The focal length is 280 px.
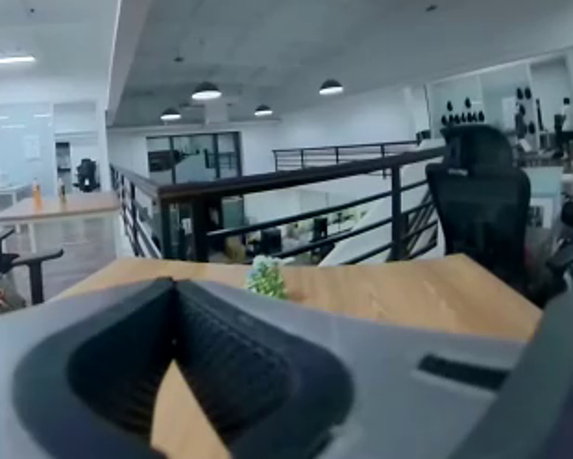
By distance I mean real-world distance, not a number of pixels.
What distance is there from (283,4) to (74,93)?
4131 millimetres

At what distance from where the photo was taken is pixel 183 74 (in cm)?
499.8

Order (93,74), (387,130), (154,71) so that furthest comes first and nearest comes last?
(387,130) > (154,71) > (93,74)

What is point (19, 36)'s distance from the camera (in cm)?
234.3

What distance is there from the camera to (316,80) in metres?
5.847

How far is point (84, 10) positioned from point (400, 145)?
6.828 m

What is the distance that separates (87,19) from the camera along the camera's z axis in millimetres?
2724

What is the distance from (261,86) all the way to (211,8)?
2.715 m

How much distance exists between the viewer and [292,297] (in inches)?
30.01

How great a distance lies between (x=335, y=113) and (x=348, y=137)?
618mm

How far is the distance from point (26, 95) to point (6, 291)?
4657mm

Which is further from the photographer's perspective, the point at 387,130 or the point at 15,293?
the point at 387,130

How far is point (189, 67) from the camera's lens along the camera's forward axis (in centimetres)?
505.4

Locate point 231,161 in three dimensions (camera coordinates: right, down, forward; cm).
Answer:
(-115.3, -145.9, 600.8)

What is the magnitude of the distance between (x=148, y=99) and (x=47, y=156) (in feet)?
8.317

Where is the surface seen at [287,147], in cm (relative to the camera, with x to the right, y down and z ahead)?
(7.9, -183.3, 633.2)

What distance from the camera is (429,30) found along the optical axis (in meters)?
4.881

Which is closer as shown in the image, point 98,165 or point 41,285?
point 41,285

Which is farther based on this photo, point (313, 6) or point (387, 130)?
point (387, 130)

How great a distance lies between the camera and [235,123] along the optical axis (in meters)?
5.967

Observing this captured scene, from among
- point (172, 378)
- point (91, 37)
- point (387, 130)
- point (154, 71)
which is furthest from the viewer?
point (387, 130)

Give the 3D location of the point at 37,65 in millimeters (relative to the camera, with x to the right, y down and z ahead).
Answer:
(-4286, -2740, 2979)

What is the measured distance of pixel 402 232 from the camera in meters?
2.032
